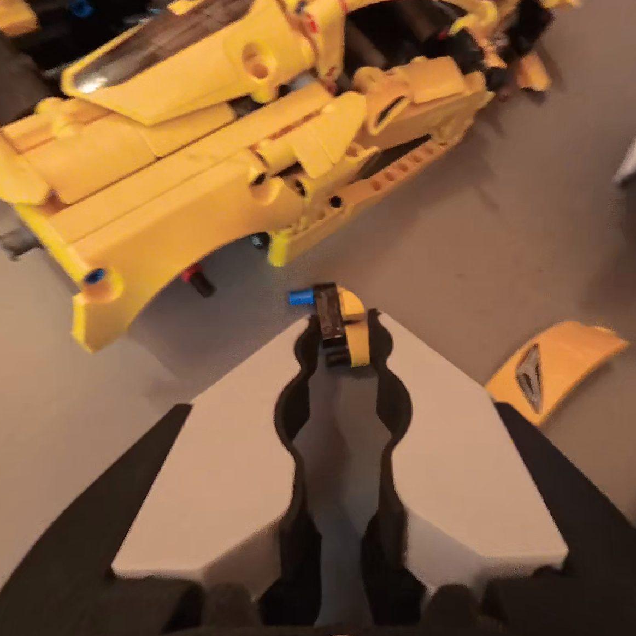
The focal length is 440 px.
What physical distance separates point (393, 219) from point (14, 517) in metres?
0.161

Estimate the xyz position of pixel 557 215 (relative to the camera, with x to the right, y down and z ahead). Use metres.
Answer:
(0.111, -0.046, 0.200)

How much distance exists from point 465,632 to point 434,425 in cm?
4.1

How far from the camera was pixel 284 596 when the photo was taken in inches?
4.95

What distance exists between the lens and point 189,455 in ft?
0.267

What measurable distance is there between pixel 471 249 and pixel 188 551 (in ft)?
0.523

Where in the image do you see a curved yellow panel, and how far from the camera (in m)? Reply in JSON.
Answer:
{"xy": [558, 361], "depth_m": 0.156}

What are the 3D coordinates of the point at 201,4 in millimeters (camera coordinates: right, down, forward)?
(-27, -75, 117)

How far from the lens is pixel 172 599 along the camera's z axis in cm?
5.8

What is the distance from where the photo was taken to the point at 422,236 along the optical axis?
0.598 ft

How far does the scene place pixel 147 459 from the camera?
81 mm

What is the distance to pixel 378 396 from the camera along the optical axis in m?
0.120

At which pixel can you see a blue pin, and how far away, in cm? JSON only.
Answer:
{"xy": [301, 298], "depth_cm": 15.5}

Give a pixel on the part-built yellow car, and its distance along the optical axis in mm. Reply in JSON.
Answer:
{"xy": [223, 61], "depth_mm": 117}

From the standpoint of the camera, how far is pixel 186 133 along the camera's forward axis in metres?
0.120

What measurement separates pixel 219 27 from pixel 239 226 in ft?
0.153

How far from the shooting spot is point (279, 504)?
70 mm
